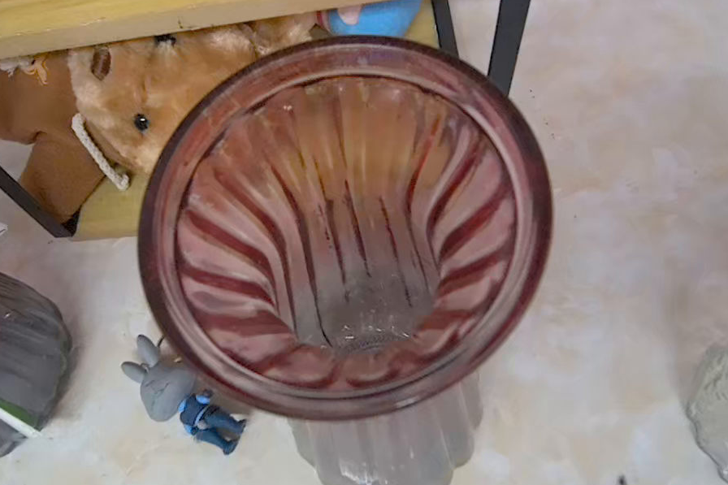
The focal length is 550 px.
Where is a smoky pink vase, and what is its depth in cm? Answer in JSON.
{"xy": [348, 211], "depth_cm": 18.2}
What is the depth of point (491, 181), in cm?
13.7
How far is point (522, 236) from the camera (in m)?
0.123
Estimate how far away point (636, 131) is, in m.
0.376
